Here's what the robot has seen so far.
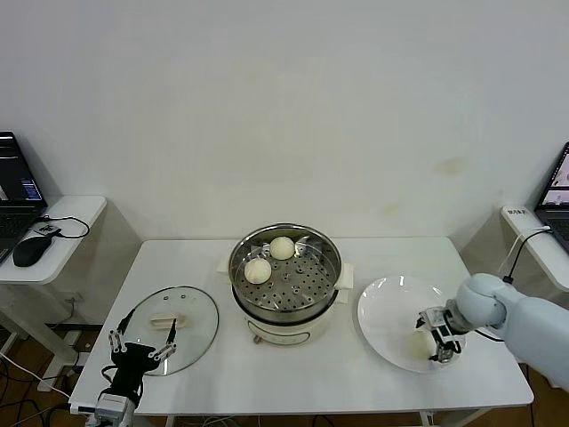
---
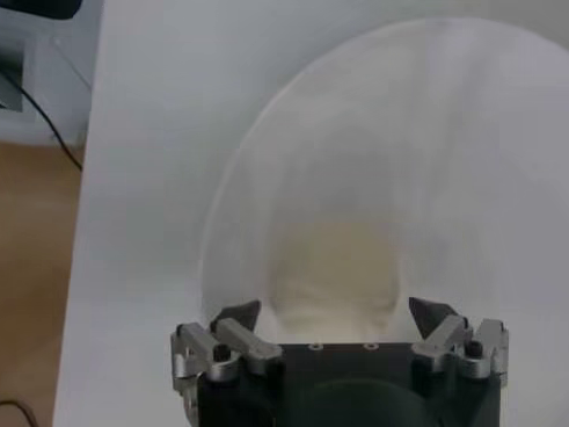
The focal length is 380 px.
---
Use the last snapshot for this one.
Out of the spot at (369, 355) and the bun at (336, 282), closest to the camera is the spot at (369, 355).
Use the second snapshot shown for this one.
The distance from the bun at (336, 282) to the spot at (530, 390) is 16.2 cm.
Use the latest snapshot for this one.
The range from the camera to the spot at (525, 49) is 21.8 cm.
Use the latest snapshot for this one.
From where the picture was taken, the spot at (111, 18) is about 22.9 cm away.
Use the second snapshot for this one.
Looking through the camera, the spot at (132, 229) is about 23.4 cm away.
